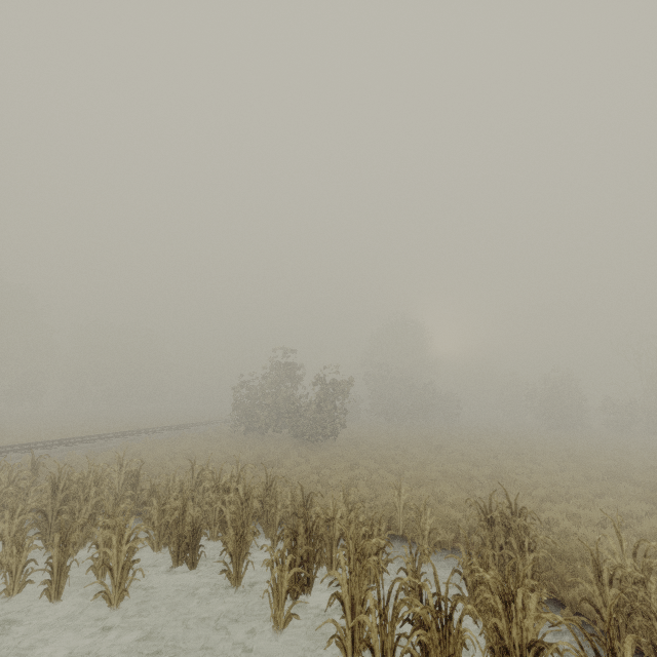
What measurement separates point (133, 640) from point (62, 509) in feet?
14.8

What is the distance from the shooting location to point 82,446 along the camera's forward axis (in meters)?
19.4

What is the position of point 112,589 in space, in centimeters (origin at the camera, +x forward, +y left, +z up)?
(610, 401, -485)

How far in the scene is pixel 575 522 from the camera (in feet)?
29.1

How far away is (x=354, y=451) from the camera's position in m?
19.5

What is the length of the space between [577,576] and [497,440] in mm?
20460

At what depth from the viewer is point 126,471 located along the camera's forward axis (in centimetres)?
1026

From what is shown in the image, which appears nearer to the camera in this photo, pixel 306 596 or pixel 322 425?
pixel 306 596

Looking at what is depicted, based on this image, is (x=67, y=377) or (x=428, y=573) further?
(x=67, y=377)

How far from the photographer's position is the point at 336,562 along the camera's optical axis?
715 cm

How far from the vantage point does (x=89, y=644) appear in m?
5.38

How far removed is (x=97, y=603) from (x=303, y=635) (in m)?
4.12

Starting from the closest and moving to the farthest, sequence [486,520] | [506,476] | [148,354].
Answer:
[486,520], [506,476], [148,354]

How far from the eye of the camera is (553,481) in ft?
45.0

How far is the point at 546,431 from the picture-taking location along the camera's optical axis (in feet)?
110

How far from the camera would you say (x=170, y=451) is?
65.0 feet

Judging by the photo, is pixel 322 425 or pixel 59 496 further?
pixel 322 425

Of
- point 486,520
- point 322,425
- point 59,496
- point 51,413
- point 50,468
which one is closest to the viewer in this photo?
point 486,520
